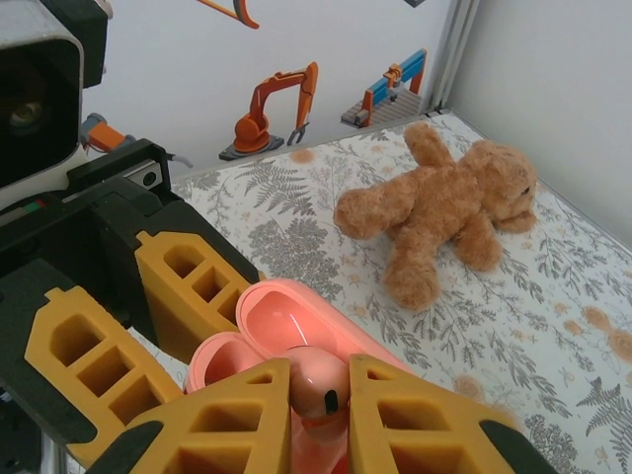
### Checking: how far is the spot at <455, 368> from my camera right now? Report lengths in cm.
41.8cm

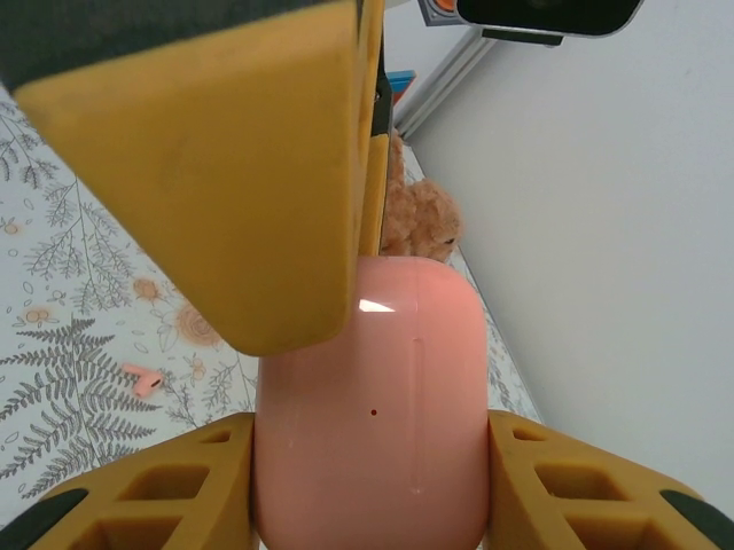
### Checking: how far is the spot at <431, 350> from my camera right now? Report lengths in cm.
8.2cm

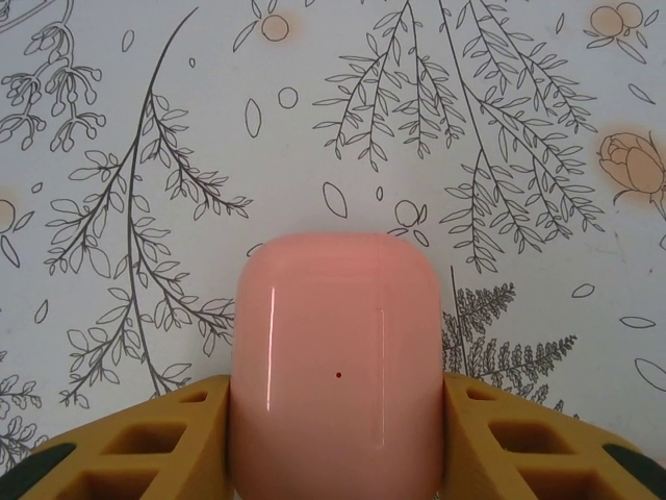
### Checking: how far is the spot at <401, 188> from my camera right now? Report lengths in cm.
10.9cm

